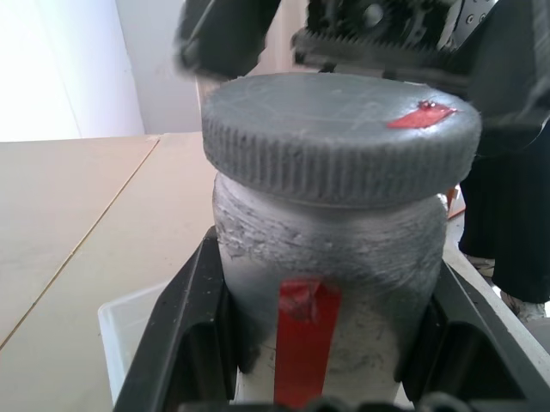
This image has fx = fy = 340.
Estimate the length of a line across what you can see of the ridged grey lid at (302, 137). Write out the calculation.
Real size ≈ 4.5 cm
Endpoints: (203, 132), (476, 147)
Size in pixels = sqrt((476 - 203)^2 + (147 - 132)^2) = 273 px
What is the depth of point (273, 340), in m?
0.06
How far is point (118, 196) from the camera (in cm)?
45.9
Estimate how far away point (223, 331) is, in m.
0.06
